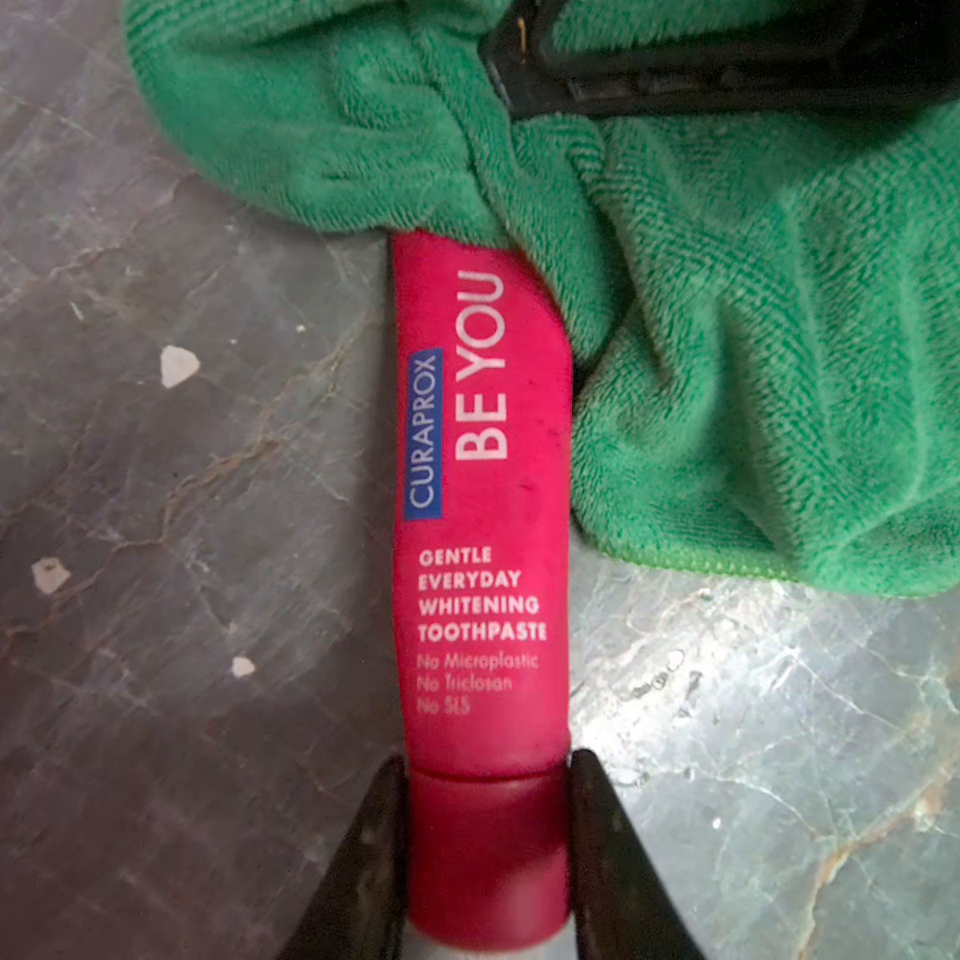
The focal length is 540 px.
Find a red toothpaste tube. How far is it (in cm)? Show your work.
Pixel: (484, 358)
Endpoints: (394, 591), (566, 591)
Apparent span = 566 - 394 = 172 px
True span: about 3.1 cm
Depth = focal length * true span / apparent span = 540 * 3.1 / 172 = 9.7 cm
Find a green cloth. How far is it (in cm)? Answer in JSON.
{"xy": [889, 322], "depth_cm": 8.4}
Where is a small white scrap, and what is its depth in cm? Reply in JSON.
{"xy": [180, 365], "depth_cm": 12.0}
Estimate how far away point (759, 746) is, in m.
0.12
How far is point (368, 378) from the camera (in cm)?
12.4
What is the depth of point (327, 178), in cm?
10.8
